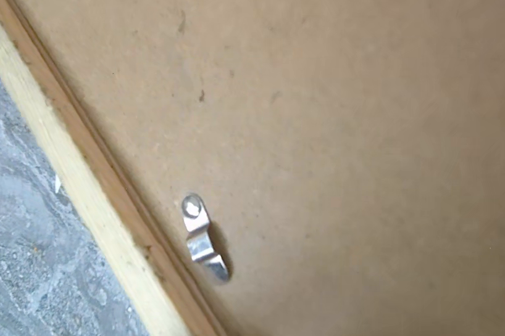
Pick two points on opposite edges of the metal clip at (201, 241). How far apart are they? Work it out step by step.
Real span ~ 2.1 cm
Opposite edges: (185, 197), (213, 273)
Apparent span = sqrt((213 - 185)**2 + (273 - 197)**2) = 81 px
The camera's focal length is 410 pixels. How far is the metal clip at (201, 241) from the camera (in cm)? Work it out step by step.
Distance = focal length * real span / apparent span = 410 * 2.1 / 81 = 10.6 cm
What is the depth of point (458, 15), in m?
0.070
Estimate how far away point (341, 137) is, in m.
0.085
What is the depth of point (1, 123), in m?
0.177
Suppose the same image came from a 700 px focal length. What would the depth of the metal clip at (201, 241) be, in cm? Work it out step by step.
Distance = focal length * real span / apparent span = 700 * 2.1 / 81 = 18.1 cm
